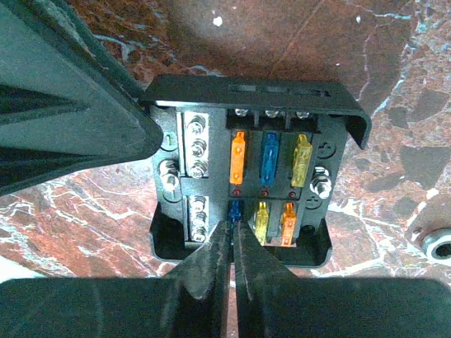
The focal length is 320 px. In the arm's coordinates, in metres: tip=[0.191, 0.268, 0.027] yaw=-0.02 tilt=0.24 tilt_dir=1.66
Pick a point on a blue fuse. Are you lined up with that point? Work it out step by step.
Blue fuse: at (234, 209)
Spot straight below the gripper: (222, 224)
Error right in the image ≈ 0.005 m
Error up in the image ≈ 0.007 m
Image right, in the arm's axes = (cos(yaw), sin(yaw)) = (cos(-0.02), sin(-0.02)) = (1.000, -0.020)
Image up, in the arm's axes = (-sin(yaw), cos(yaw)) = (0.020, 1.000)
Move = error right × image right + error up × image up = 0.005 × (1.000, -0.020) + 0.007 × (0.020, 1.000) = (0.005, 0.007) m
Goal = tip + move = (0.191, 0.268) + (0.005, 0.007) = (0.196, 0.275) m
Distance to move = √(0.005² + 0.007²) = 0.009 m
Lined up (within 0.02 m)? 0.009 < 0.02, so yes
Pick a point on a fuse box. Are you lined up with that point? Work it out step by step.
Fuse box: at (249, 187)
Spot straight below the gripper: (222, 224)
Error right in the image ≈ 0.012 m
Error up in the image ≈ 0.018 m
Image right, in the arm's axes = (cos(yaw), sin(yaw)) = (cos(-0.02), sin(-0.02)) = (1.000, -0.020)
Image up, in the arm's axes = (-sin(yaw), cos(yaw)) = (0.020, 1.000)
Move = error right × image right + error up × image up = 0.012 × (1.000, -0.020) + 0.018 × (0.020, 1.000) = (0.012, 0.018) m
Goal = tip + move = (0.191, 0.268) + (0.012, 0.018) = (0.203, 0.286) m
Distance to move = √(0.012² + 0.018²) = 0.022 m
Lined up (within 0.02 m)? 0.022 ≥ 0.02, so no
